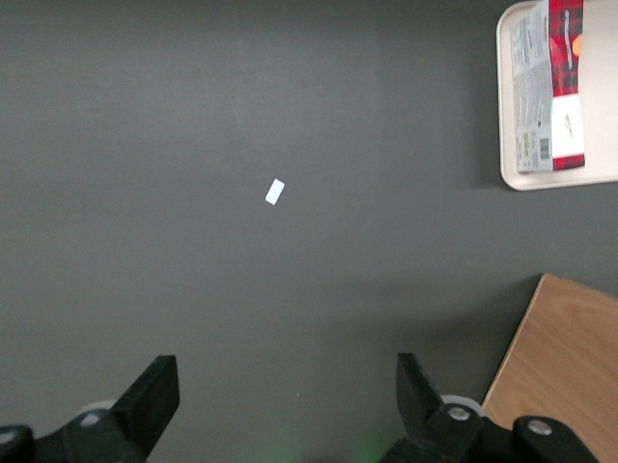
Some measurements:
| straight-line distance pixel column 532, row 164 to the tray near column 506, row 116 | 88 mm |
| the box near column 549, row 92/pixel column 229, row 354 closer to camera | the box near column 549, row 92 |
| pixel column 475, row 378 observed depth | 625 mm |
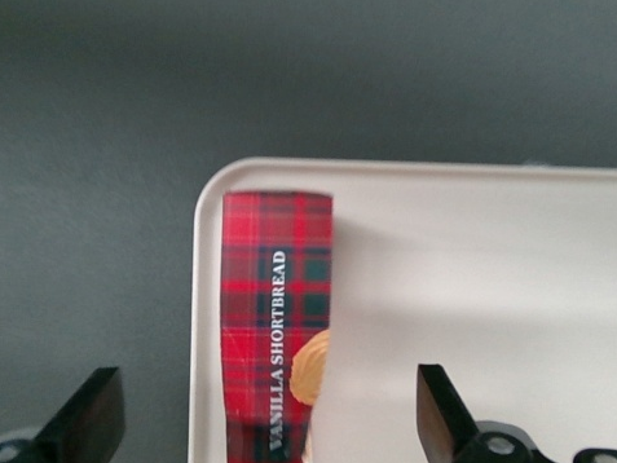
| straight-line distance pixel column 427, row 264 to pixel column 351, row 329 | 57 mm |
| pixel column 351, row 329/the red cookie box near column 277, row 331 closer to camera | the red cookie box near column 277, row 331 |
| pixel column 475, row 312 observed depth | 288 mm |
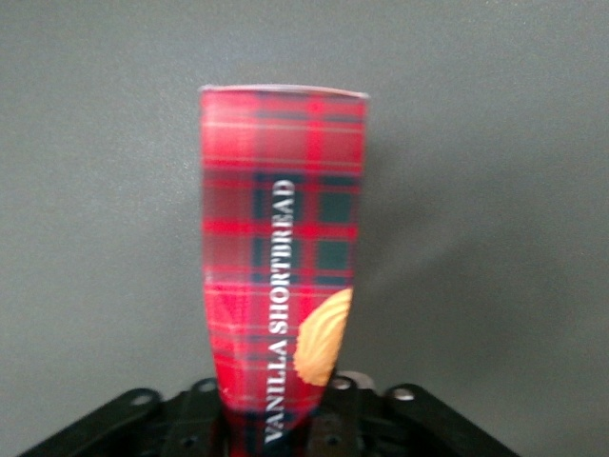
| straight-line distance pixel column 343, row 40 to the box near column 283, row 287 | 141 mm |
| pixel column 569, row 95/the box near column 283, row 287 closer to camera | the box near column 283, row 287 |
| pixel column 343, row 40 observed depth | 180 mm |
